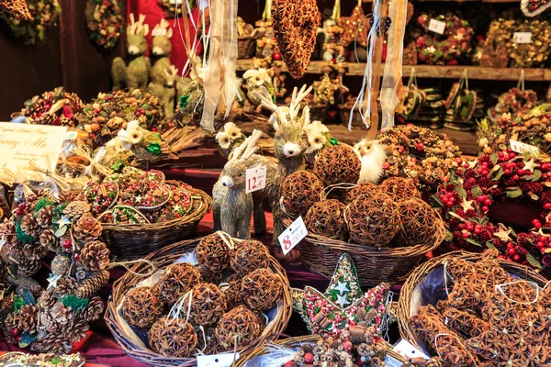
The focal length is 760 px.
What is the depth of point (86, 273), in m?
1.680
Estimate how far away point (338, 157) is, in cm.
174.4
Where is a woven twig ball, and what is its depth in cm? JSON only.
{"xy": [372, 220], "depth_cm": 157.7}
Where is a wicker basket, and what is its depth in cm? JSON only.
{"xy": [365, 256], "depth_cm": 162.1}
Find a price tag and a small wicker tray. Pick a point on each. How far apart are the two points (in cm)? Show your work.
Price tag: at (292, 235), depth ~ 165.9 cm
Small wicker tray: at (153, 232), depth ~ 178.6 cm
Difference in the image plane ~ 32.2 cm
Depth difference = 178.6 - 165.9 = 12.7 cm
Total distance = sqrt(difference in the image plane**2 + depth difference**2) = sqrt(32.2**2 + 12.7**2) = 34.6 cm
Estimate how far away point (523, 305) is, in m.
1.502
